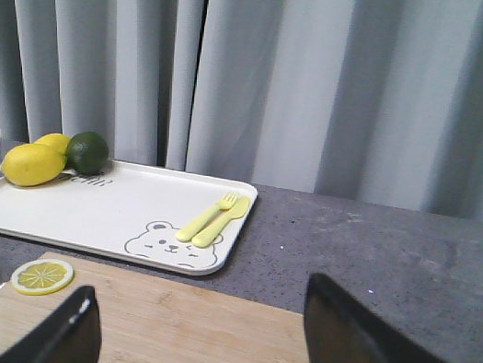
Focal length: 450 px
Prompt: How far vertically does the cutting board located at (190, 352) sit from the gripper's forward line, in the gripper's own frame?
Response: down by 18.8 cm

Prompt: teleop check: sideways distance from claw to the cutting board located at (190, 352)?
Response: left by 1.0 cm

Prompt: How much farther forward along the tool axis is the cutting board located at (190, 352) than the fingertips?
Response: 20.8 cm

